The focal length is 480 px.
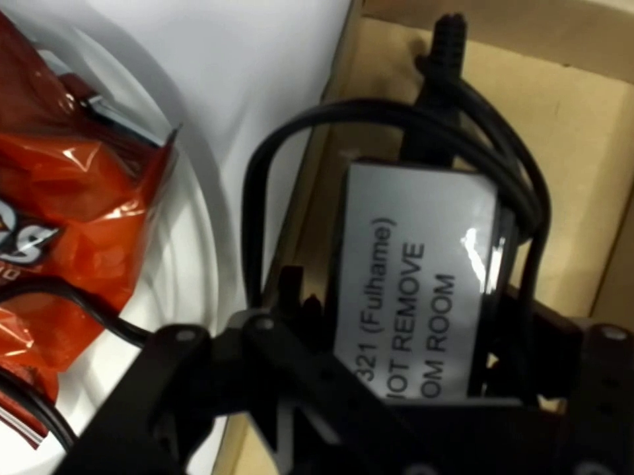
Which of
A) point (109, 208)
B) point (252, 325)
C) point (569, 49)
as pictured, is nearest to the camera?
point (252, 325)

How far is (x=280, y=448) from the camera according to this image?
104mm

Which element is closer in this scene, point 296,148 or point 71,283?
point 71,283

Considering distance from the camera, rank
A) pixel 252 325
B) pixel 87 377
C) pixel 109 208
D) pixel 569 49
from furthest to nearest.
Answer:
1. pixel 87 377
2. pixel 569 49
3. pixel 109 208
4. pixel 252 325

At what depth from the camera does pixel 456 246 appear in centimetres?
13.4

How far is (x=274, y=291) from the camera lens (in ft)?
0.49

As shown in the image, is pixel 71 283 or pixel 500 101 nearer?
pixel 71 283

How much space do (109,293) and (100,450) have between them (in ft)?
0.28

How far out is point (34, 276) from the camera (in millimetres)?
147

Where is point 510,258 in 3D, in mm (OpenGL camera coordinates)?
(55, -6, -141)

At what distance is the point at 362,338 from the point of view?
0.448 feet

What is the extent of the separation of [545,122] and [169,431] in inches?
6.59

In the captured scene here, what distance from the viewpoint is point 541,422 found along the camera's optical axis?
0.09 m

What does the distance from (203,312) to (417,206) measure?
9.4 centimetres

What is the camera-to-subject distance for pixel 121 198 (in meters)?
0.14

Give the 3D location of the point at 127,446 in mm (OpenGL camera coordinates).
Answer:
(-32, -35, -81)

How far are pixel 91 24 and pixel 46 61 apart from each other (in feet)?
0.12

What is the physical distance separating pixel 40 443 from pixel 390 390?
13.6cm

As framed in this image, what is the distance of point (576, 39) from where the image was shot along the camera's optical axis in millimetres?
163

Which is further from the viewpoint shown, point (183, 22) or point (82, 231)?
point (183, 22)

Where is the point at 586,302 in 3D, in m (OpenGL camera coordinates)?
(0.105, -0.025, -0.193)

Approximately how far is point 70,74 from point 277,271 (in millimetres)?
98

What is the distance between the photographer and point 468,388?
13.7cm
